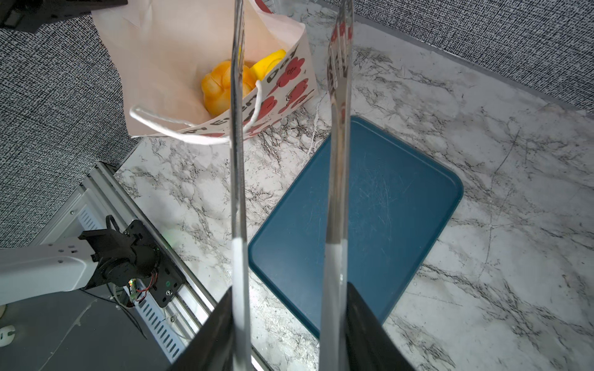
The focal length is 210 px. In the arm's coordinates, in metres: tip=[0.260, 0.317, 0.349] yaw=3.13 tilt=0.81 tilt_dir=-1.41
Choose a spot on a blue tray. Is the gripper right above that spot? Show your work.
Blue tray: at (405, 192)
Where the gripper would land: (319, 267)
Error right in the image ~ 0.174 m
Error up in the image ~ 0.132 m
Image right, in the arm's axes = (cos(yaw), sin(yaw)) = (cos(3.13), sin(3.13)) = (-1.000, 0.012)
Image up, in the arm's axes = (-sin(yaw), cos(yaw)) = (-0.012, -1.000)
Move = error right * image right + error up * image up = 0.174 * (-1.000, 0.012) + 0.132 * (-0.012, -1.000) = (-0.176, -0.130) m
Target = tip + move = (0.260, 0.317) + (-0.176, -0.130) = (0.084, 0.187) m
Distance to move = sqrt((-0.176)**2 + (-0.130)**2) = 0.219 m
Lined up (within 0.02 m)? 0.219 >= 0.02, so no
